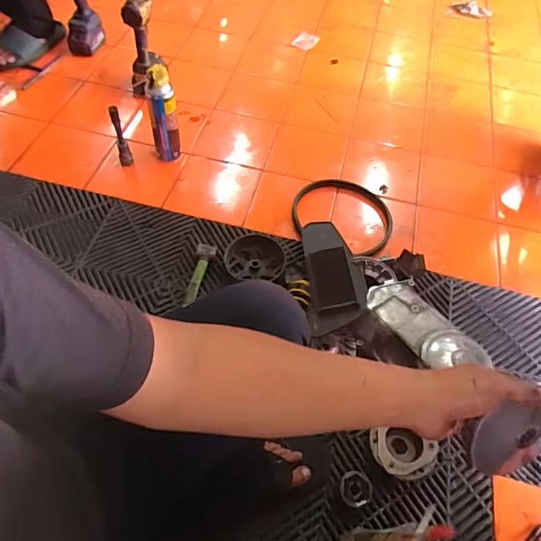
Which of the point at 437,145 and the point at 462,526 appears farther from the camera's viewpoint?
the point at 437,145

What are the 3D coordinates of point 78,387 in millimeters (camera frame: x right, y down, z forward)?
(-123, 75, 285)

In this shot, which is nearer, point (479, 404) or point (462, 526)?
point (479, 404)

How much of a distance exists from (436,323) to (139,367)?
0.675 m

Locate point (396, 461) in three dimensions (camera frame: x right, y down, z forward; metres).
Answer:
(0.211, 0.320, 0.740)

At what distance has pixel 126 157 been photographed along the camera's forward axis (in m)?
1.138

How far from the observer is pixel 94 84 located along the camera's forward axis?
4.465 ft

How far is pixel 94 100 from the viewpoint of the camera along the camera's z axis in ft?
4.226

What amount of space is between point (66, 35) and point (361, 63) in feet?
3.170

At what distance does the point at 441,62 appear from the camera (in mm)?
1491

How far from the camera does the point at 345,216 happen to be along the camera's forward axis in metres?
1.103

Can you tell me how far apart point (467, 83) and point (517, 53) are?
1.079 ft

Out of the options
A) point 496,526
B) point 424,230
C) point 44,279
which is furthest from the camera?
point 424,230

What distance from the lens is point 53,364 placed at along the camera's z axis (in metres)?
0.266

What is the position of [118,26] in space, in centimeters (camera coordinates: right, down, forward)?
(-64.1, -102.9, 186.0)

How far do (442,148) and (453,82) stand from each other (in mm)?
347

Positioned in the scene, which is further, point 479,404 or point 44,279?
point 479,404

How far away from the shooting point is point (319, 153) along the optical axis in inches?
48.55

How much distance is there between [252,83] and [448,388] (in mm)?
1215

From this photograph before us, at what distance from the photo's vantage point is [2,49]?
53.70 inches

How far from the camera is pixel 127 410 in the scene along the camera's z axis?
324mm

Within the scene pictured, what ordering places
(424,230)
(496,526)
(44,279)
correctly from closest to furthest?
1. (44,279)
2. (496,526)
3. (424,230)

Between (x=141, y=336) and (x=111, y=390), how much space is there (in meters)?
0.041
